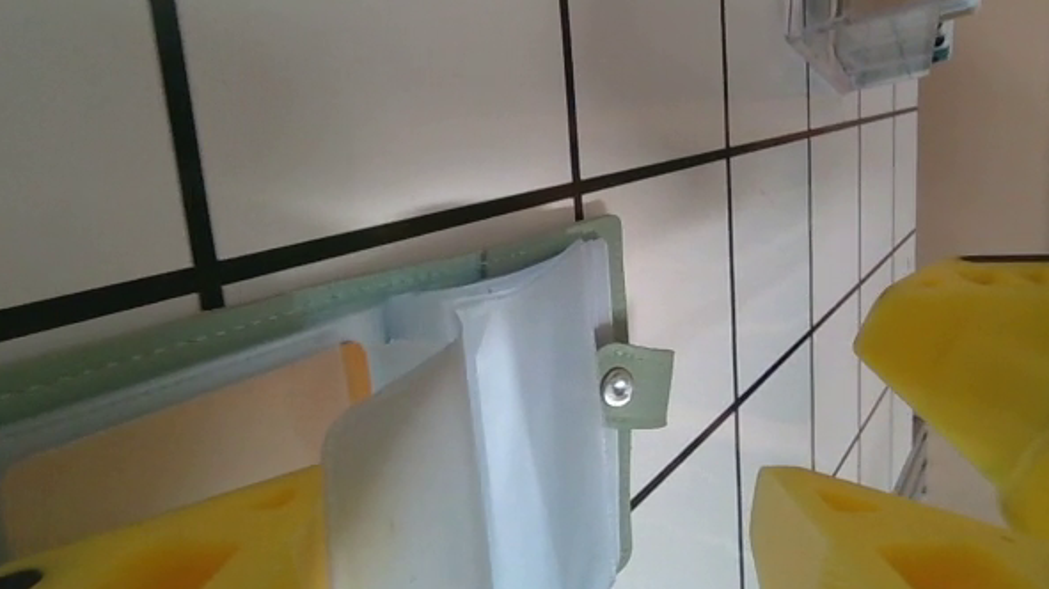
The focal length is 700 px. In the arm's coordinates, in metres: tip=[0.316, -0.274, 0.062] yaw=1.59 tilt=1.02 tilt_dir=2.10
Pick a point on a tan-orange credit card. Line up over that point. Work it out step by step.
Tan-orange credit card: pixel (181, 447)
Where the gripper would land: (322, 431)
Gap right in the picture ≈ -0.025 m
Gap up in the picture ≈ 0.003 m
Picture right, in the arm's axes = (cos(yaw), sin(yaw)) = (cos(1.59), sin(1.59)) = (-0.019, 1.000)
Picture up, in the arm's axes = (-sin(yaw), cos(yaw)) = (-1.000, -0.019)
Move = gap right × picture right + gap up × picture up = -0.025 × (-0.019, 1.000) + 0.003 × (-1.000, -0.019) = (-0.003, -0.025) m
Target = tip + move = (0.316, -0.274) + (-0.003, -0.025) = (0.313, -0.299) m
Length of the move = √((-0.003)² + (-0.025)²) = 0.025 m
Lined up before moving (within 0.02 m)? 0.025 ≥ 0.02, so no
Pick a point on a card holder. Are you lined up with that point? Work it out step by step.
Card holder: pixel (199, 334)
Where the gripper would land: (322, 431)
Gap right in the picture ≈ -0.022 m
Gap up in the picture ≈ 0.019 m
Picture right, in the arm's axes = (cos(yaw), sin(yaw)) = (cos(1.59), sin(1.59)) = (-0.019, 1.000)
Picture up, in the arm's axes = (-sin(yaw), cos(yaw)) = (-1.000, -0.019)
Move = gap right × picture right + gap up × picture up = -0.022 × (-0.019, 1.000) + 0.019 × (-1.000, -0.019) = (-0.019, -0.022) m
Target = tip + move = (0.316, -0.274) + (-0.019, -0.022) = (0.297, -0.296) m
Length of the move = √((-0.019)² + (-0.022)²) = 0.029 m
Lined up (within 0.02 m)? 0.029 ≥ 0.02, so no
